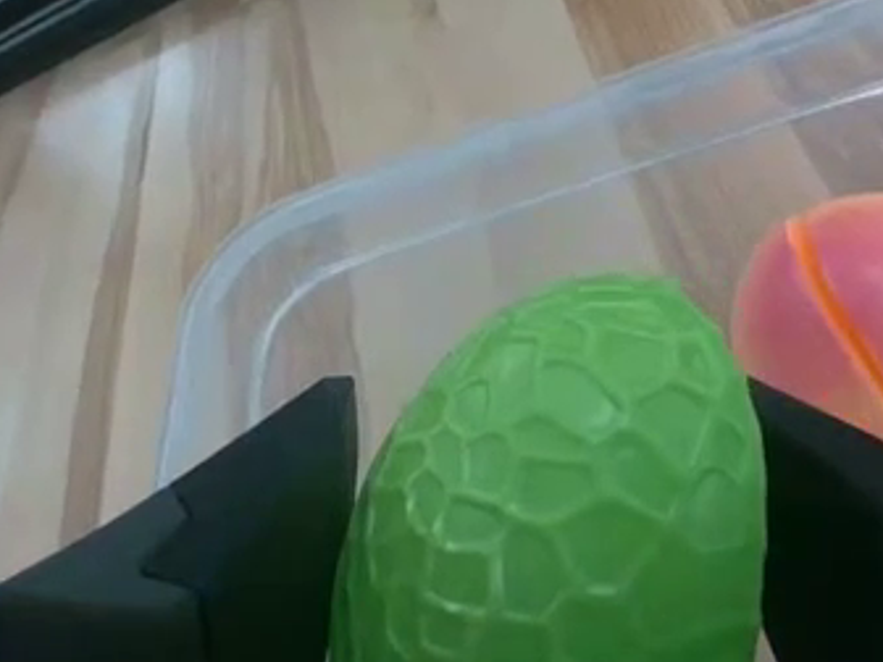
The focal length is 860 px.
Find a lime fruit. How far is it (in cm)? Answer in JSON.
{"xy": [561, 505], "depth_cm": 7.2}
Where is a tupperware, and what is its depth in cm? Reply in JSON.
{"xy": [476, 153], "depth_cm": 16.7}
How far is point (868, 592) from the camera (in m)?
0.071
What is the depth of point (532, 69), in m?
0.277
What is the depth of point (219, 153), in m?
0.327
